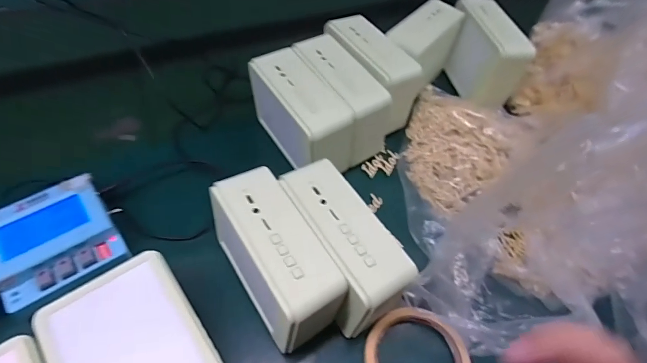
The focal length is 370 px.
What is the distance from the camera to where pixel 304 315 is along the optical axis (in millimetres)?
268

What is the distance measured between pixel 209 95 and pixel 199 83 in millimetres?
21

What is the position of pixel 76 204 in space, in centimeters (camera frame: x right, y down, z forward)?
(-24.2, 2.3, 36.1)

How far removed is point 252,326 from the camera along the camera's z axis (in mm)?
352

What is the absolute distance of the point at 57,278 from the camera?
0.335 m

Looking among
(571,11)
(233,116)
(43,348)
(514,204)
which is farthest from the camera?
(571,11)

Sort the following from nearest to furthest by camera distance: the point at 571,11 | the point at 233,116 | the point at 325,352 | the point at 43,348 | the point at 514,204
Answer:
1. the point at 43,348
2. the point at 325,352
3. the point at 514,204
4. the point at 233,116
5. the point at 571,11

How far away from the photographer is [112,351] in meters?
0.285

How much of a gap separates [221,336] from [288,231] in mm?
131

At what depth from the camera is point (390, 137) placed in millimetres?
504

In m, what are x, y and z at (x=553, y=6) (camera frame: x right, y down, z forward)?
(0.377, -0.287, 0.607)

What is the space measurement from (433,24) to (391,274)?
0.374m

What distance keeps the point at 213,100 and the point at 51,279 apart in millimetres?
284

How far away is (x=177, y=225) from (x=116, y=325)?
5.05 inches

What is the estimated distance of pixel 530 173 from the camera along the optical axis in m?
0.452

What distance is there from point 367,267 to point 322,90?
206 mm

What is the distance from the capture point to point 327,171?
0.339 metres

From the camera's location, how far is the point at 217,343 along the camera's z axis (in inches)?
13.39

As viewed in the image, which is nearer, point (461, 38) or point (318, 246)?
point (318, 246)

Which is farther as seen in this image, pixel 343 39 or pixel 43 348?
pixel 343 39

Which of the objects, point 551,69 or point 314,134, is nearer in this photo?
point 314,134

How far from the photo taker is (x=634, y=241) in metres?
0.347

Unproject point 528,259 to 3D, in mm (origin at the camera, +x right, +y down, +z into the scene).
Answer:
(218, 83, 393)
